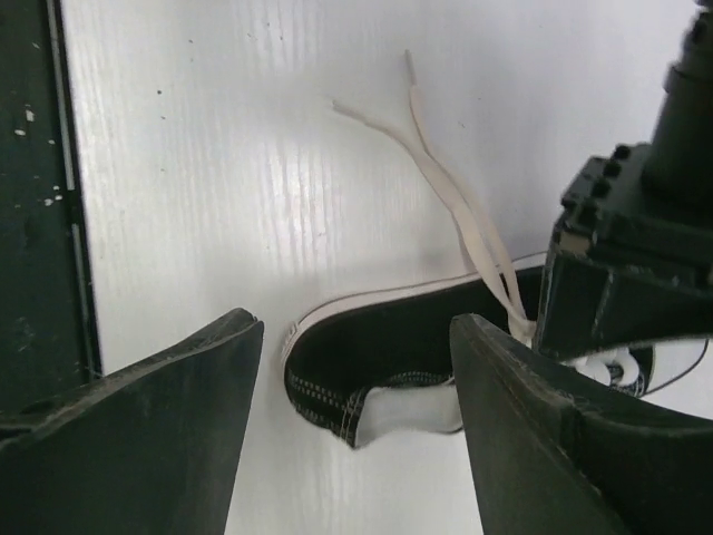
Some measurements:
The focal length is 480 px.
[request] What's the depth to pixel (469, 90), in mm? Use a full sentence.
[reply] Pixel (469, 90) lies at roughly 264 mm from the camera.
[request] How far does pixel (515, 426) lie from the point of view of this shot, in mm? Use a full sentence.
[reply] The distance between the lens and pixel (515, 426) is 90 mm.
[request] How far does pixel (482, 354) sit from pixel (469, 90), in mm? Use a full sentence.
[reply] Between pixel (469, 90) and pixel (482, 354), the distance is 195 mm.
